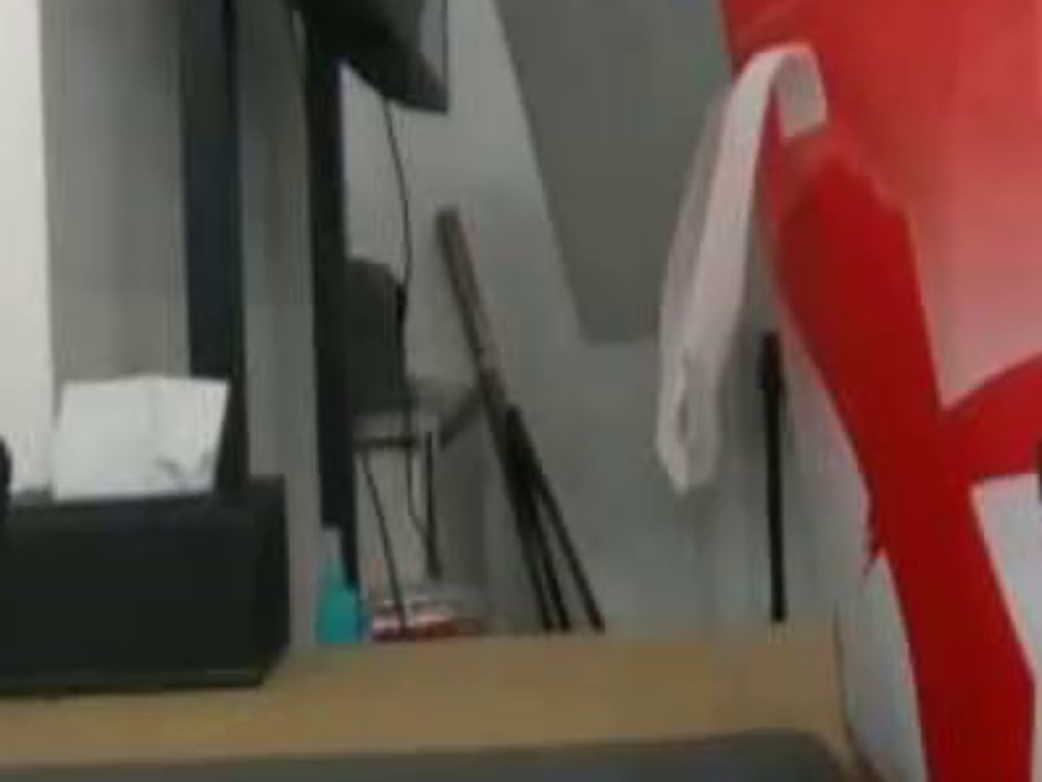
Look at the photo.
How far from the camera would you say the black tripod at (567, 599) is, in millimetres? 3317 millimeters
